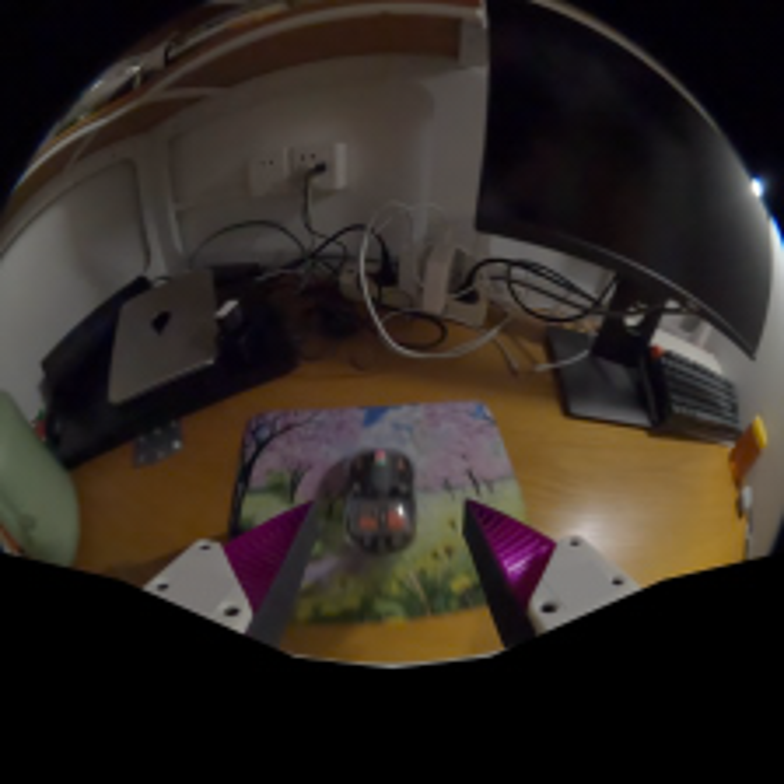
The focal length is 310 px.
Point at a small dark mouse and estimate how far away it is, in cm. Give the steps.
Pixel: (379, 495)
Opposite edges: (348, 500), (411, 500)
Apparent span = 411 - 348 = 63 px
True span ≈ 4.6 cm
Depth = focal length × true span / apparent span = 310 × 4.6 / 63 = 22.6 cm
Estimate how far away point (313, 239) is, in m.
0.51
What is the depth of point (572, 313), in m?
0.48
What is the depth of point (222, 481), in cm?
25.5
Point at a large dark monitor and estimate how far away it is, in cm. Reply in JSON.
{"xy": [565, 169], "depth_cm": 17.4}
